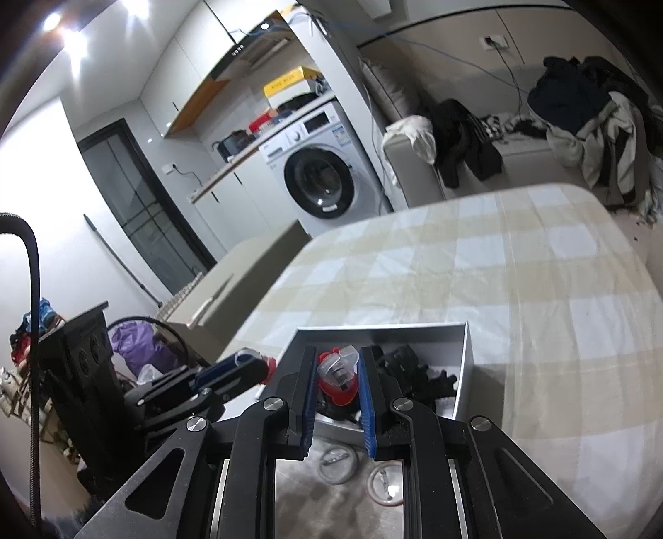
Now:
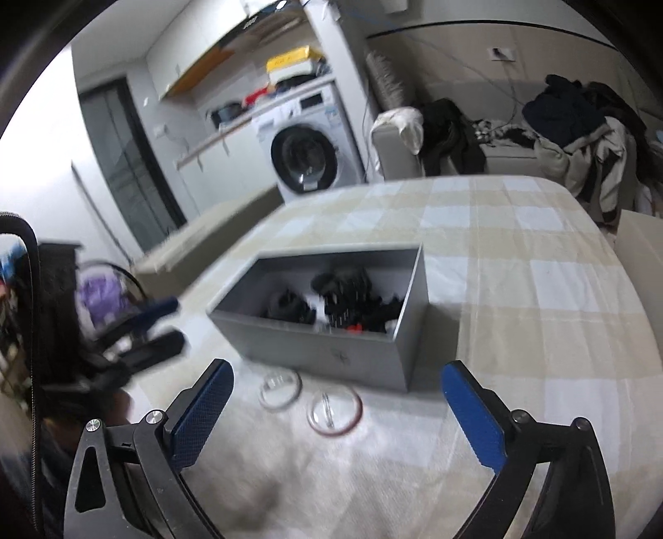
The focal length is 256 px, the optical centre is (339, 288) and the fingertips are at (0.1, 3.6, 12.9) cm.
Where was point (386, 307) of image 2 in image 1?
[436, 383]
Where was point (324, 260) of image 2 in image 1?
[368, 333]
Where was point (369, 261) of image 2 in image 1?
[415, 335]
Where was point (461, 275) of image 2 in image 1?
[504, 327]
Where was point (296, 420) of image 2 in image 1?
[356, 492]
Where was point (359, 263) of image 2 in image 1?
[405, 338]
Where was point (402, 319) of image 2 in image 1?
[458, 402]
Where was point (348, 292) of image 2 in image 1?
[394, 368]
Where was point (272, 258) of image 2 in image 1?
[314, 330]
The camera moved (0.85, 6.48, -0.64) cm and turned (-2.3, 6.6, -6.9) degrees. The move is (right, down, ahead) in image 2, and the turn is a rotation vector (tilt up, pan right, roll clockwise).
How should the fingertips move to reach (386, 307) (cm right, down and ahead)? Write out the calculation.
Same point in image 1: (436, 383)
Lens distortion: too large to triangulate
Depth ≈ 21.0 cm
Right of the camera ≈ 4.0 cm
Down from the camera ≈ 1.6 cm
Offset = (right, down, depth) - fingertips = (4.0, 1.6, 21.0) - (0.1, 3.6, 12.9) = (3.9, -2.0, 8.1) cm
Between the fingers? no
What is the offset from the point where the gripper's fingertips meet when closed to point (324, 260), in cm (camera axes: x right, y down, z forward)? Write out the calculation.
Same point in image 1: (368, 333)
Lens distortion: small
Corrected for the turn = (368, 333) rotated by (2.3, -6.6, 6.9) degrees = (333, 324)
Disparity in y = 324 - 260 = 64 px
Pixels from centre = 324 - 288 = 36 px
Depth = (focal length × move down - pixels from centre × move ahead) / disparity = (256 × 6.48 - 36 × (-0.64)) / 64 = (1658.88 - (-23.04)) / 64 = 1681.92 / 64 = 26.3 cm
Right of the camera = (x - centre x) × depth / focal length = (324 - 339) × 26.3 / 256 = -1.5 cm
Down from the camera = (y - centre y) × depth / focal length = (260 - 288) × 26.3 / 256 = -2.9 cm
Offset = (right, down, depth) - fingertips = (-1.5, -2.9, 26.3) - (0.1, 3.6, 12.9) = (-1.6, -6.5, 13.4) cm
Between the fingers? no
